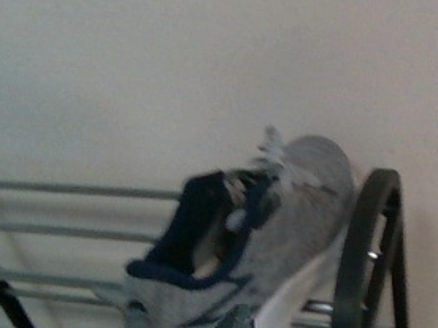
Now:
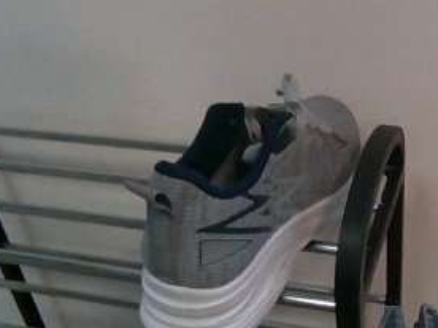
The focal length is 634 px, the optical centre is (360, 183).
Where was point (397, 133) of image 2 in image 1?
[392, 177]
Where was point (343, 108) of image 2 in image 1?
[333, 148]
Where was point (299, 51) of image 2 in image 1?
[285, 89]
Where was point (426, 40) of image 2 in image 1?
[417, 72]
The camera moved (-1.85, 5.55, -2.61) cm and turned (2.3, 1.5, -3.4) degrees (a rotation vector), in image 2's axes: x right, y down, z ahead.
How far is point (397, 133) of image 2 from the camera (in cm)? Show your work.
Match in image 1: (392, 177)
Lens distortion: small
With the camera's turn undone = (392, 177) rotated by (-2.3, -1.5, 3.4) degrees = (375, 204)
Disparity in y = 204 - 133 = 71 px
Pixels from centre = 204 - 183 = 21 px
Depth = (focal length · move down - pixels from centre · move ahead) / disparity = (634 · 5.55 - 21 · (-2.61)) / 71 = (3518.7 - (-54.81)) / 71 = 3573.51 / 71 = 50.3 cm
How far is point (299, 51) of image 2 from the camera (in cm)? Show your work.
Match in image 1: (285, 89)
Lens distortion: small
With the camera's turn undone = (285, 89) rotated by (-2.3, -1.5, 3.4) degrees = (274, 110)
Disparity in y = 110 - 51 = 59 px
Pixels from centre = 110 - 183 = -73 px
Depth = (focal length · move down - pixels from centre · move ahead) / disparity = (634 · 5.55 - (-73) · (-2.61)) / 59 = (3518.7 - 190.53) / 59 = 3328.17 / 59 = 56.4 cm
